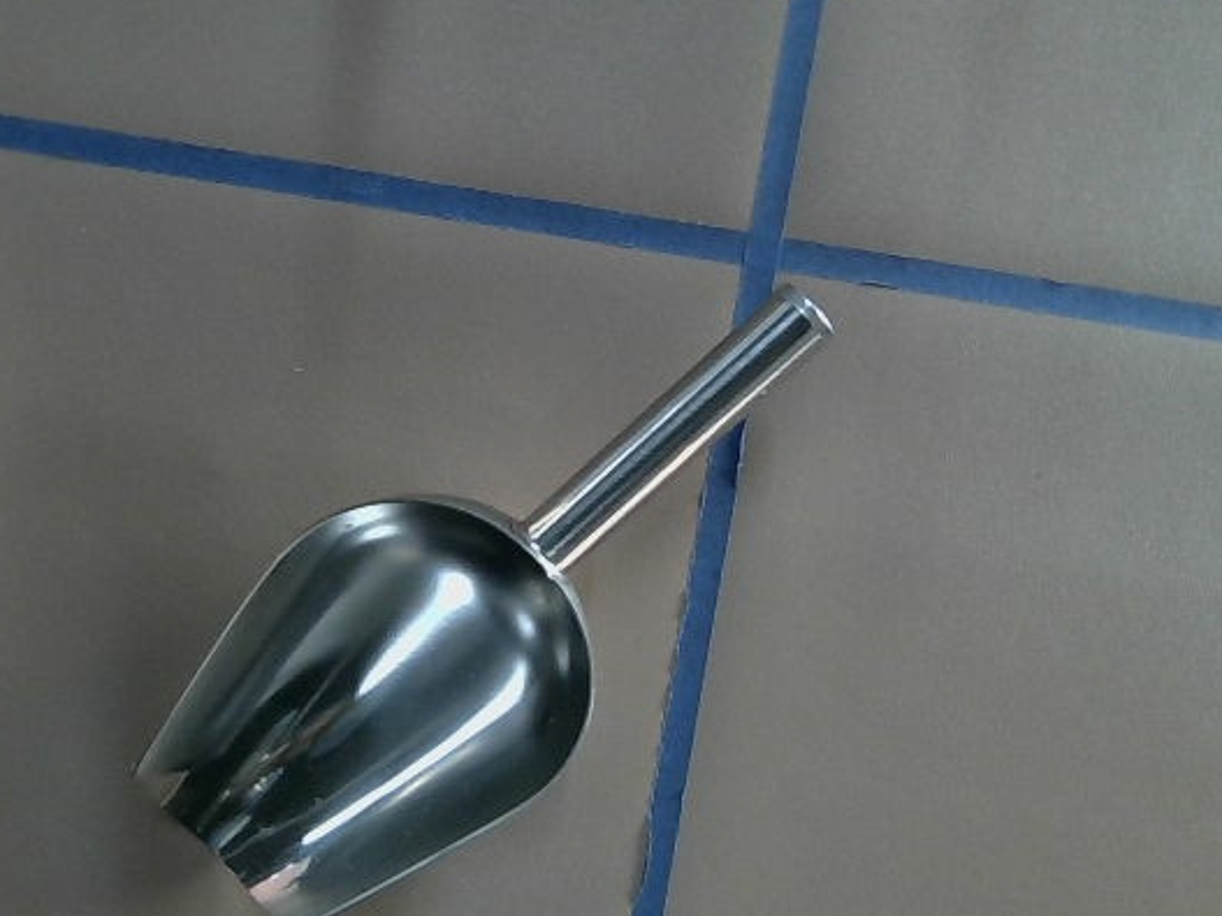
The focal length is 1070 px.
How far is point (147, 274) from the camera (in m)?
0.325
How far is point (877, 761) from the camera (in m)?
0.339
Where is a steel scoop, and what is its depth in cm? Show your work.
Pixel: (395, 689)
Edge pixels: (224, 859), (793, 290)
Size in pixels = √((793 - 224)² + (859 - 290)²) = 805 px
True size ≈ 23.2 cm
Distance = focal length · true size / size in pixels = 1070 · 23.2 / 805 = 30.8 cm
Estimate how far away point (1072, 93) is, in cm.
32.2
